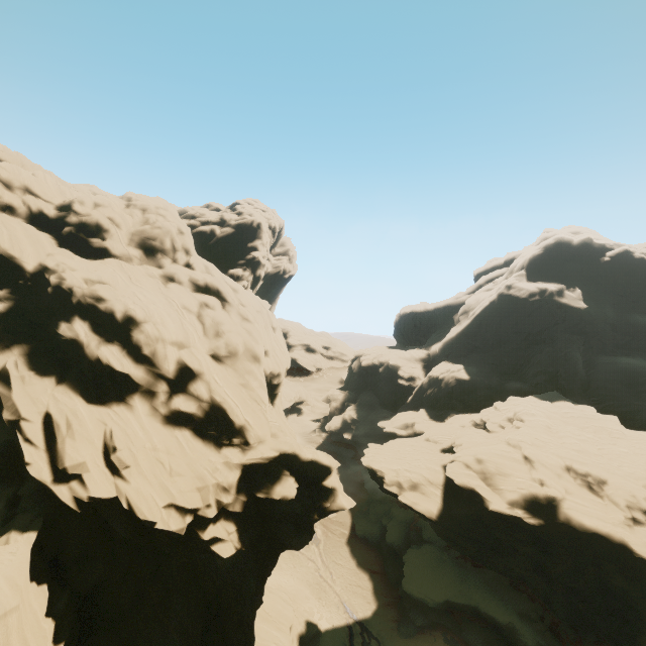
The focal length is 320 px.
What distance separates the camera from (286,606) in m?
33.8

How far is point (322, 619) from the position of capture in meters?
35.6

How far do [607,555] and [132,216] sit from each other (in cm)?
5310

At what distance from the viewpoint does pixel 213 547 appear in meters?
19.6

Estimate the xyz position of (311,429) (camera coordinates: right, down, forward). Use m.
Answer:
(-2.69, 24.71, 74.94)

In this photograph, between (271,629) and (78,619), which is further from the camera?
(271,629)

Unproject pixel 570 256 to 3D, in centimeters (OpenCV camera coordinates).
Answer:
(5131, -1369, 6688)

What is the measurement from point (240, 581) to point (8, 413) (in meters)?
18.0

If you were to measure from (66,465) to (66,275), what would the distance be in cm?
1532

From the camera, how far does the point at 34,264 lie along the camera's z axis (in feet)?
85.2

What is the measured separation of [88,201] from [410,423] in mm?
52250

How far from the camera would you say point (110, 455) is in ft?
63.0

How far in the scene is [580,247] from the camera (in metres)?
66.9

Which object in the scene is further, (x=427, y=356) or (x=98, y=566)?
(x=427, y=356)

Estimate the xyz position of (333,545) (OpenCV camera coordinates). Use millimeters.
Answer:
(1480, 31072, 45094)

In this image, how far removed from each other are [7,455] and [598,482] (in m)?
45.2

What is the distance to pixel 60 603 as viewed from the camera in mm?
15703

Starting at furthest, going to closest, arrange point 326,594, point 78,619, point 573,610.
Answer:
point 326,594 → point 573,610 → point 78,619

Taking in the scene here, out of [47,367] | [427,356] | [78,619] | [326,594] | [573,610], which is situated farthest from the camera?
[427,356]

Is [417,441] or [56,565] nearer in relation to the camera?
[56,565]

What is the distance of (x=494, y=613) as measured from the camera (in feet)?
102

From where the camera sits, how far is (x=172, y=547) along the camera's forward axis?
1920cm

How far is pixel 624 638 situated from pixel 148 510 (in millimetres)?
35219
